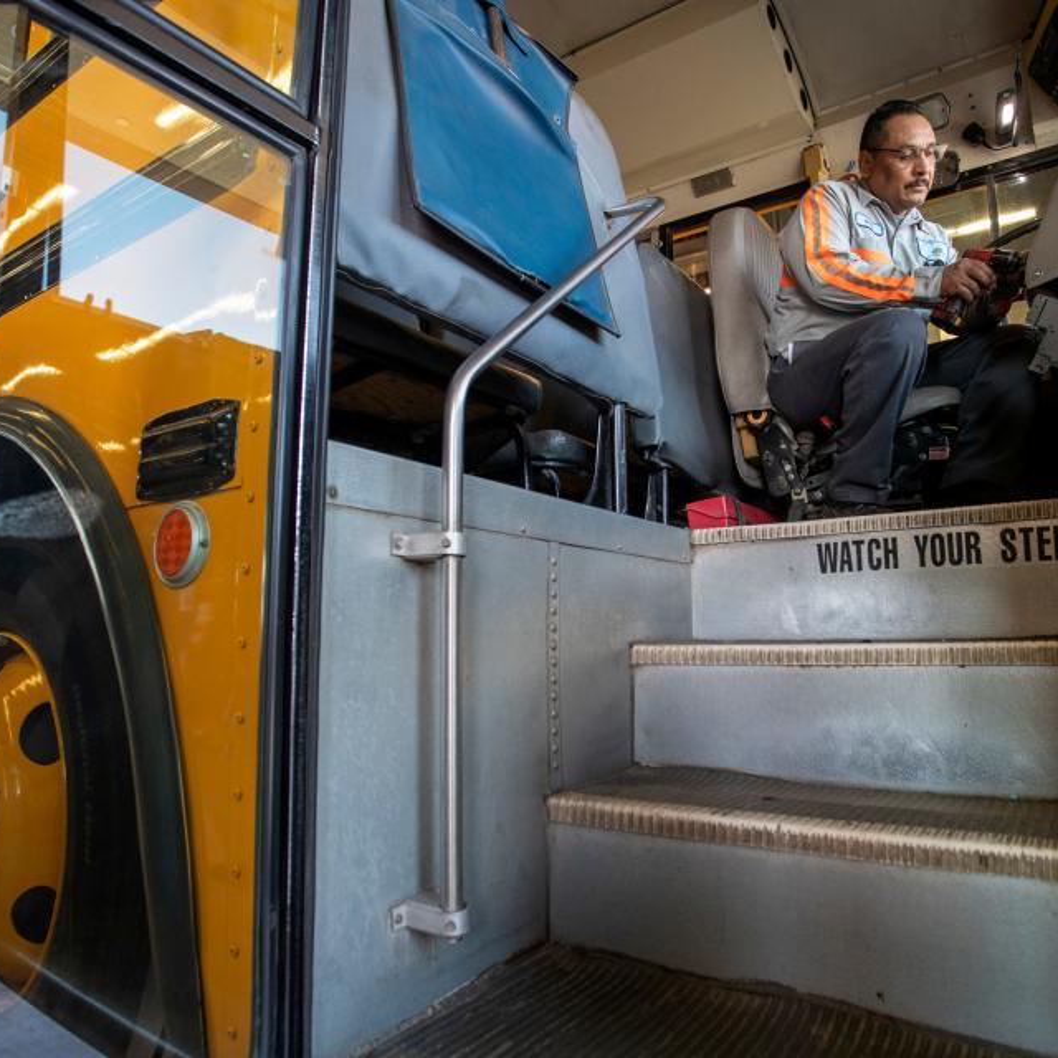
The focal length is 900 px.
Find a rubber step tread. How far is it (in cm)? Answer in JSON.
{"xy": [992, 652], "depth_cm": 100.9}
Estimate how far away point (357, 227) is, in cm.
92.0
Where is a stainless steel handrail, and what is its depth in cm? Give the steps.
Position in the image: (450, 552)
Endpoints: (404, 923), (615, 209)
Apparent span = √((615 - 404)² + (923 - 209)²) = 745 px
Physical span ≈ 72.0 cm
Depth = focal length × physical span / apparent span = 900 × 72.0 / 745 = 87.0 cm
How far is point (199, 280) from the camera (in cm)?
81.4
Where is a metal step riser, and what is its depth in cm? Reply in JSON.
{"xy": [992, 729], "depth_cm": 100.8}
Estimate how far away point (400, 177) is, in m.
0.974
